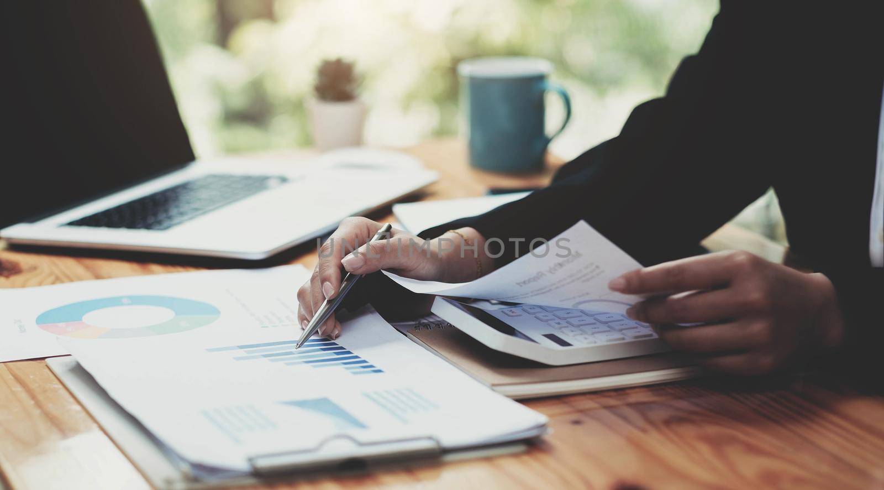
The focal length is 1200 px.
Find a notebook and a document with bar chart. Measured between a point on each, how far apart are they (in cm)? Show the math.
Notebook: pixel (538, 373), depth ~ 74.1 cm
Document with bar chart: pixel (285, 384), depth ~ 72.4 cm
Offset across the image ~ 15.5 cm
Depth offset = 74.1 - 72.4 = 1.7 cm
Distance = sqrt(offset across the image**2 + depth offset**2) = sqrt(15.5**2 + 1.7**2) = 15.6 cm
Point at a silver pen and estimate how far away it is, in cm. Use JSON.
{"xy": [338, 298], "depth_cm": 80.5}
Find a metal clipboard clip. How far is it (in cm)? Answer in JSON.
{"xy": [346, 455], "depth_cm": 65.1}
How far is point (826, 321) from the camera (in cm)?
76.7
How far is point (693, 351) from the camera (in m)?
0.75
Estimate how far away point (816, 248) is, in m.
0.97
